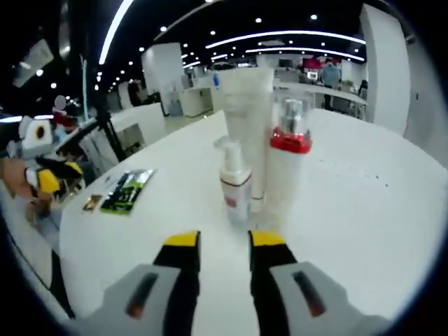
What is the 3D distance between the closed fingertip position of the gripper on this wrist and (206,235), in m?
0.086

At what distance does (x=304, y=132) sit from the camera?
0.362 feet

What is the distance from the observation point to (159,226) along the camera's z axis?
8.17 inches

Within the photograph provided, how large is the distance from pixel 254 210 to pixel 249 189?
70 millimetres

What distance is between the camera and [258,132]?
0.133 m

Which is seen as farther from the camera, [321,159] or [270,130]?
[321,159]

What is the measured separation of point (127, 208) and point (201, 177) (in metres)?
0.175

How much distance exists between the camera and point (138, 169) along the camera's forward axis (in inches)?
14.21

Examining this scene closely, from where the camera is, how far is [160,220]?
0.714 feet

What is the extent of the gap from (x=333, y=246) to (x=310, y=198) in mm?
101

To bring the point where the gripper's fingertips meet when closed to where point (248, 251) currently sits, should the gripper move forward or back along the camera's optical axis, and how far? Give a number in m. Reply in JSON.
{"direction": "forward", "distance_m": 0.036}

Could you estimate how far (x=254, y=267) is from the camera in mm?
67

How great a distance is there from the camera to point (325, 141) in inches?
14.58

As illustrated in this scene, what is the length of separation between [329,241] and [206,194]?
0.222 metres

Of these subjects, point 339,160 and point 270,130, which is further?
point 339,160

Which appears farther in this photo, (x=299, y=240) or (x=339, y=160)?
(x=339, y=160)

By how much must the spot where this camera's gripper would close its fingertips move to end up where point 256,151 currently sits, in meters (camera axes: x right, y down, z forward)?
(0.019, -0.071, 0.015)

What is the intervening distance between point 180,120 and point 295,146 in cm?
375.2

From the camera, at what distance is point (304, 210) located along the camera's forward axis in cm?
20.3

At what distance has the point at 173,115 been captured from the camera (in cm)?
383.0

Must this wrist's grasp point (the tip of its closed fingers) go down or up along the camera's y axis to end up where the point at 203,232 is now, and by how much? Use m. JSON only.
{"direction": "down", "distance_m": 0.041}

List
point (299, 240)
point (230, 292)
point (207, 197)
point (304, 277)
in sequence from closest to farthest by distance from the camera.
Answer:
point (304, 277) < point (230, 292) < point (299, 240) < point (207, 197)

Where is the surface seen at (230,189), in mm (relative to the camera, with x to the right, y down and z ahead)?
(6, 25, 153)

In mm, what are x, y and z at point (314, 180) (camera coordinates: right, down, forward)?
(181, 30, 259)

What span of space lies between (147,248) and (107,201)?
0.195 m

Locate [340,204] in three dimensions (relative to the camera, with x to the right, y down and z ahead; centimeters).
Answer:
(20.5, 6.7, 19.4)

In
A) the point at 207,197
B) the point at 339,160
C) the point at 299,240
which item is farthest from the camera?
the point at 339,160
